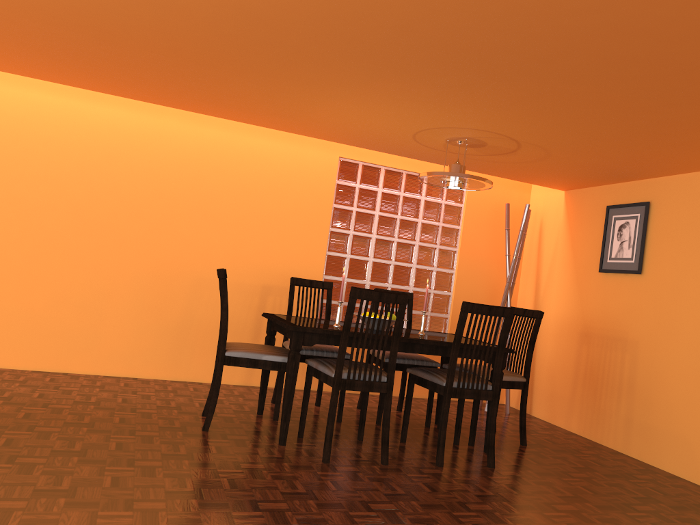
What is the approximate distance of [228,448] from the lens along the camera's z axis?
2750mm

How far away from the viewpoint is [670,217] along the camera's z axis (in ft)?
11.9

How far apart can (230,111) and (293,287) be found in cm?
114

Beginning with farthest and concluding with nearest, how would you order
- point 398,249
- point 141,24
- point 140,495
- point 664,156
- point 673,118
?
1. point 398,249
2. point 664,156
3. point 673,118
4. point 141,24
5. point 140,495

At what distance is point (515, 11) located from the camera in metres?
1.87

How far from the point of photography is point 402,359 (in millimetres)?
3635

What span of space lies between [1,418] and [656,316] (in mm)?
3541

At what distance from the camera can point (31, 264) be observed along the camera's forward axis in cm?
379

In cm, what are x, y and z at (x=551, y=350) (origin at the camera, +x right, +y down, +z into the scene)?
(149, 65, 448)

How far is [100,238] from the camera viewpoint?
154 inches

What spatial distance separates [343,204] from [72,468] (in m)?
2.71

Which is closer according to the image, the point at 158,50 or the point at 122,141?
the point at 158,50

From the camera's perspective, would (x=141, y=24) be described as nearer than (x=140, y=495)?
No

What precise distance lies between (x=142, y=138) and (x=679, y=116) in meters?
3.12

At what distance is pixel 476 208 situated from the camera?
15.8ft

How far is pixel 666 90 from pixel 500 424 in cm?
248

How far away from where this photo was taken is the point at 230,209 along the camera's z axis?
4.19 meters

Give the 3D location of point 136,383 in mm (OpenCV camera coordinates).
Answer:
(-1350, 767, 3830)

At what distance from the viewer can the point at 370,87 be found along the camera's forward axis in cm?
278

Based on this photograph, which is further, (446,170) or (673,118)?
(446,170)

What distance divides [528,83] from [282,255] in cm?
231

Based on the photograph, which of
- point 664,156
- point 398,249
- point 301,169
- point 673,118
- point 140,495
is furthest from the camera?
point 398,249

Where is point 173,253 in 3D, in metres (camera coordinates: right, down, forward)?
(-1.18, -0.06, 4.07)
